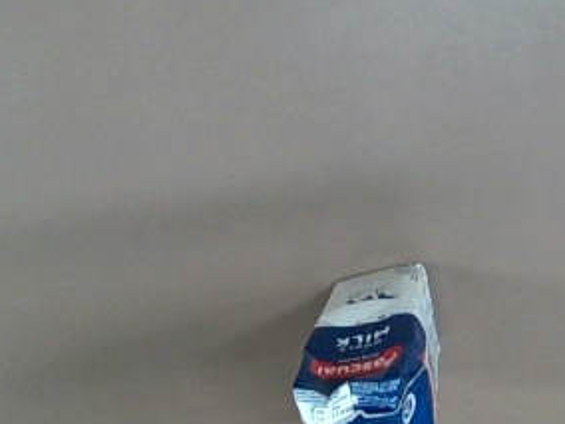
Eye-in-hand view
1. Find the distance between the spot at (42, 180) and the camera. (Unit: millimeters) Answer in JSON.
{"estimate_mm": 639}
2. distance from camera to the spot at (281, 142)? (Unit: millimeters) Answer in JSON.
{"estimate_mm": 607}
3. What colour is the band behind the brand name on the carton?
The band behind the brand name is red.
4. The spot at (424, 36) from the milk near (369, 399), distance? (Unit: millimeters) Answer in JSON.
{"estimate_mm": 290}
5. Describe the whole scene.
A blue and white Pascual milk carton lies near the bottom of the view, with its printed text appearing upside down. The rest of the photo is a plain greyish-brown surface with soft shadows and no other clear objects.
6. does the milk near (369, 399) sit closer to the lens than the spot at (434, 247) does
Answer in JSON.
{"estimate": true}
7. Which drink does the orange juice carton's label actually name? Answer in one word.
Milk
